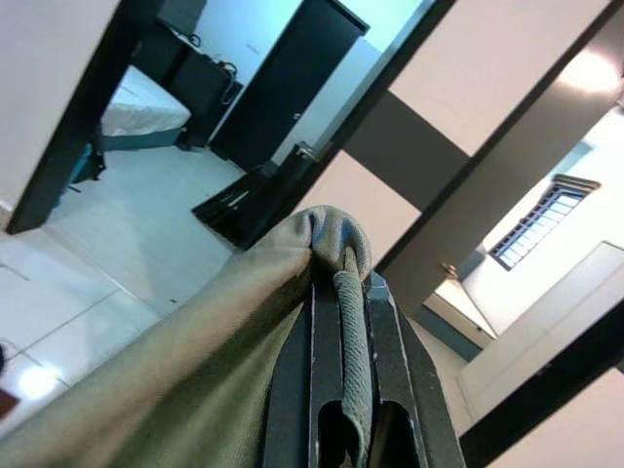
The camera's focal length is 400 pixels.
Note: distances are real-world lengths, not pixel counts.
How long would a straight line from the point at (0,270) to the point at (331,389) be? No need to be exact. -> 59 inches
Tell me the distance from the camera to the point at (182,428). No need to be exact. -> 3 inches
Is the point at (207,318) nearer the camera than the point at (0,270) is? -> yes
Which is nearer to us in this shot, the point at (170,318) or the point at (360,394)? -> the point at (360,394)
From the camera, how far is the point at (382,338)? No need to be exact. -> 3 inches
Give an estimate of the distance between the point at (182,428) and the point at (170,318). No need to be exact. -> 1 inch
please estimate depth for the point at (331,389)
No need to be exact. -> 3 inches
